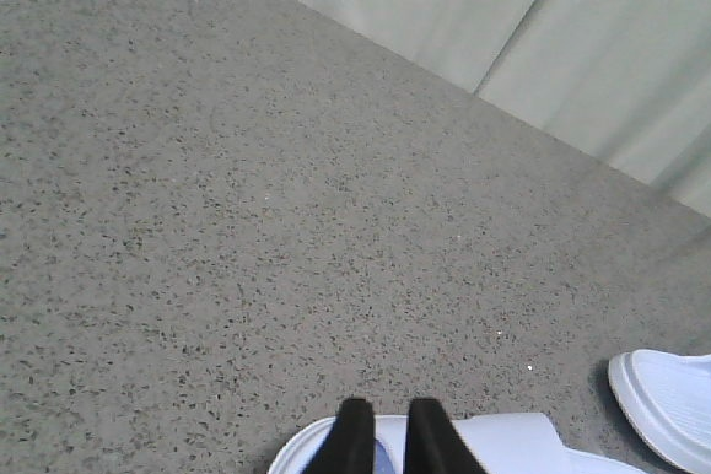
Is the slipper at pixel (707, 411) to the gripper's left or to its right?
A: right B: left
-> A
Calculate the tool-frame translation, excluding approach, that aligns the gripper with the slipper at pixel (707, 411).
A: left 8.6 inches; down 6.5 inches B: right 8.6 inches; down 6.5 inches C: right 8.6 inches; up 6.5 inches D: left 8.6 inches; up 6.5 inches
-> B
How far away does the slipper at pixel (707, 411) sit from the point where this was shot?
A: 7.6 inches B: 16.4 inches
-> B
